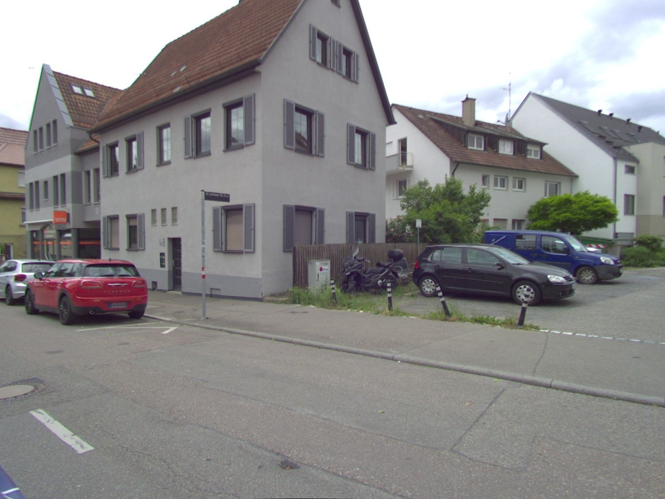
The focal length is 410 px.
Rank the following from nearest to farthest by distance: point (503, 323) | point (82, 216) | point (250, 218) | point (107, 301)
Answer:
1. point (503, 323)
2. point (107, 301)
3. point (250, 218)
4. point (82, 216)

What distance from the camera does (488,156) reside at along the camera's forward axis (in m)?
27.7

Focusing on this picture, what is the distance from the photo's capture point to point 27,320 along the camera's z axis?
9011 mm

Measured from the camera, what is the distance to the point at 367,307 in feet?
32.9

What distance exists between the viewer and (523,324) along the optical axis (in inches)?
306

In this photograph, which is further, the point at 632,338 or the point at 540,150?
the point at 540,150

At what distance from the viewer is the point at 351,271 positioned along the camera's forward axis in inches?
469

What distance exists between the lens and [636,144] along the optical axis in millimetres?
31582

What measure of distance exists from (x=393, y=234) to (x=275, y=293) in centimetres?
709

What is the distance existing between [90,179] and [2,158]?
17.7 metres

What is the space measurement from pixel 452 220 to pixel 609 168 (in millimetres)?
19448

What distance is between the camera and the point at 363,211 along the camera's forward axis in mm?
16167

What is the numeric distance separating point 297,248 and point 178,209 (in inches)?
185

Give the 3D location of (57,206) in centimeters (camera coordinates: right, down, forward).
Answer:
(-1503, -230, 2174)

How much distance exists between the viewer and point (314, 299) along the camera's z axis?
36.5ft

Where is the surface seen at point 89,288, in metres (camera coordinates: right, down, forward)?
(-5.27, 0.83, 8.69)

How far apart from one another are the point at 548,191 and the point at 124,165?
99.4 ft

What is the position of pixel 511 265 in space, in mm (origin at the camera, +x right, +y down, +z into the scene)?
(4501, 388, 10792)

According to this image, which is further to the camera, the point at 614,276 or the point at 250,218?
the point at 614,276

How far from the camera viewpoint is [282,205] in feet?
41.1

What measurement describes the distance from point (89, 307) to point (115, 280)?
0.76 metres

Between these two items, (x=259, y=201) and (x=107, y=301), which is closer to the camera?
(x=107, y=301)

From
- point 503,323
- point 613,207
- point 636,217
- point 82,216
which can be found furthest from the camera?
point 636,217
